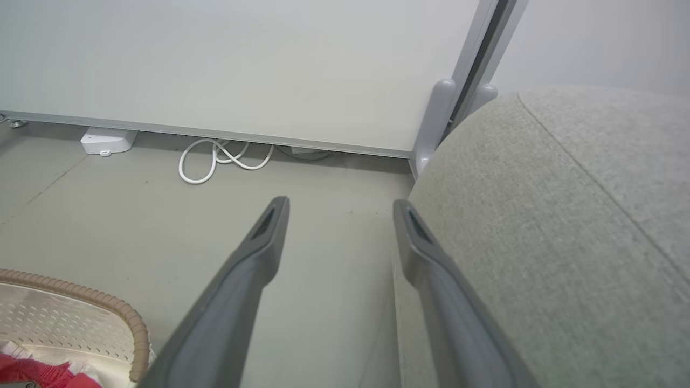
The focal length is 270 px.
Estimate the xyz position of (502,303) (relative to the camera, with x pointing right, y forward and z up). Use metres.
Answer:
(0.079, 0.128, -0.055)

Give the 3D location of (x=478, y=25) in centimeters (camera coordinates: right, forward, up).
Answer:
(21.7, 40.8, 26.6)

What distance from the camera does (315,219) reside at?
515mm

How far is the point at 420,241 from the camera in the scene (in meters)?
0.082

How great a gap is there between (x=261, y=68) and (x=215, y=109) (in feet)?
0.438

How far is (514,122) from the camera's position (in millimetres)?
180

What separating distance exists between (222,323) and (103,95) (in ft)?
2.196

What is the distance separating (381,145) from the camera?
572 mm

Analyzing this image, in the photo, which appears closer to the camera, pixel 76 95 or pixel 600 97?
pixel 600 97

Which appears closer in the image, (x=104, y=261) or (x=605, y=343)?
(x=605, y=343)

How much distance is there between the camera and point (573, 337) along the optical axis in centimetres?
9.5

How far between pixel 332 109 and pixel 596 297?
481 millimetres

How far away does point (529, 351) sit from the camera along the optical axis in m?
0.107

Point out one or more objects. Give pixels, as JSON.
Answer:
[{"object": "white cord", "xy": [220, 157]}]

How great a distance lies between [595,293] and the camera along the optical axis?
0.095 meters

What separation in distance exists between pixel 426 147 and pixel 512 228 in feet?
1.449

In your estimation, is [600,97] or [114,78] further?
[114,78]

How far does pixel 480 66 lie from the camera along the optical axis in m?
0.454
